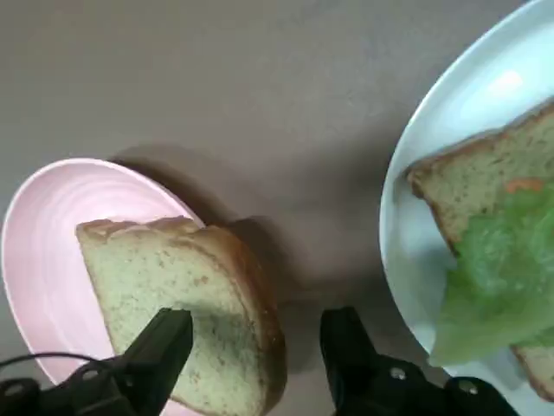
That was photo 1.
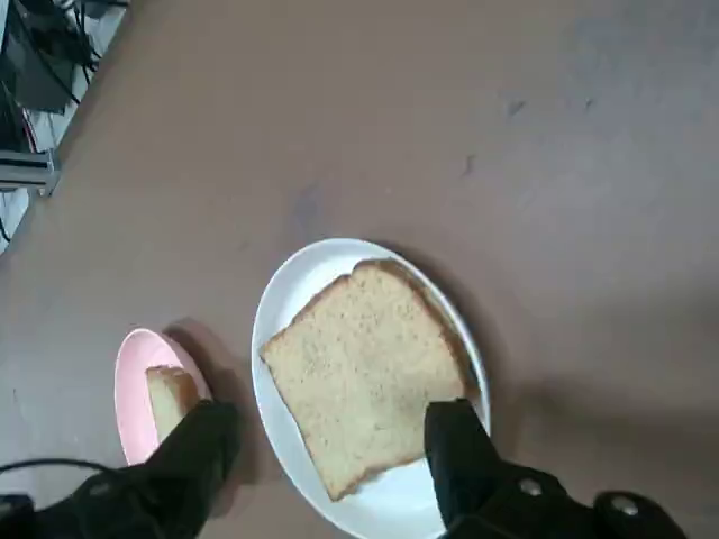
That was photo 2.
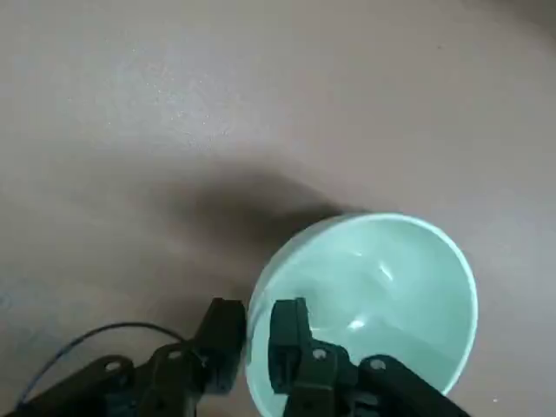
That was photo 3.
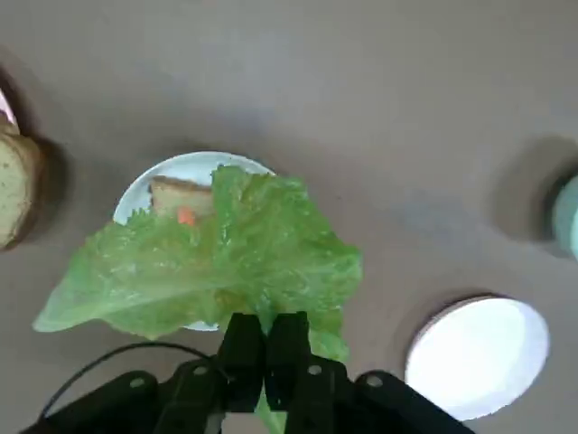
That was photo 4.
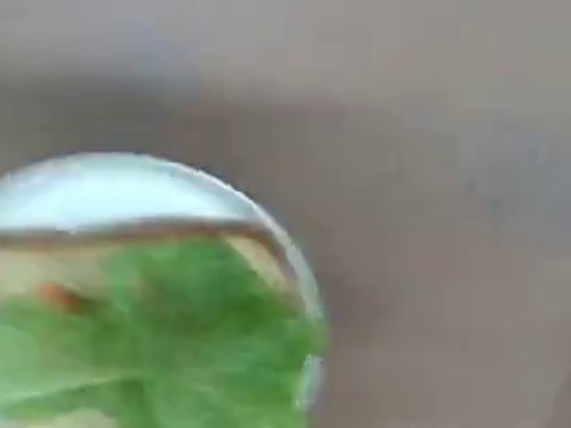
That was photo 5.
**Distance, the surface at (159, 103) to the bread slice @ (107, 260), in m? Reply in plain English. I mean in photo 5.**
Looks like 0.074 metres.

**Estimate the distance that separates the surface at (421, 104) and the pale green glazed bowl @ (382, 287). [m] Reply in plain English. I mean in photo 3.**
I get 0.114 metres.

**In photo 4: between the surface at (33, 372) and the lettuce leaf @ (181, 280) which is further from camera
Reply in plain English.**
The surface at (33, 372) is more distant.

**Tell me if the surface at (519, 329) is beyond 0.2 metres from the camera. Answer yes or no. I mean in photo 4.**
yes

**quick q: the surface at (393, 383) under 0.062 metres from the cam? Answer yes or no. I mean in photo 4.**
no

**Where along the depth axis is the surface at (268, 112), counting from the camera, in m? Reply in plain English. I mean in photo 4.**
About 0.321 metres.

